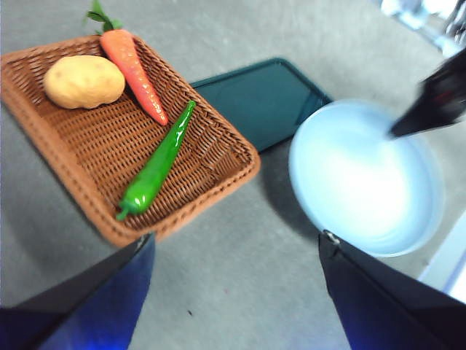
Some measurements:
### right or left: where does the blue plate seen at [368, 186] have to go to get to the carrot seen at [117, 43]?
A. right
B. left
B

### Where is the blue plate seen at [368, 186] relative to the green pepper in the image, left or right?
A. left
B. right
B

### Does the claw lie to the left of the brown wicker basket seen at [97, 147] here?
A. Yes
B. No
B

